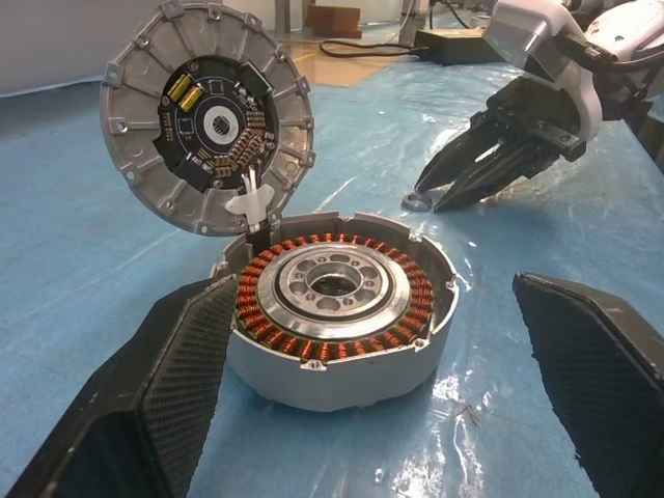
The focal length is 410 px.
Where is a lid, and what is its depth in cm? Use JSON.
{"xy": [205, 106], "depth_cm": 16.6}
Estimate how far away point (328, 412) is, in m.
0.148
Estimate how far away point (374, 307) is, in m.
0.150
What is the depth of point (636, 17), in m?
0.243
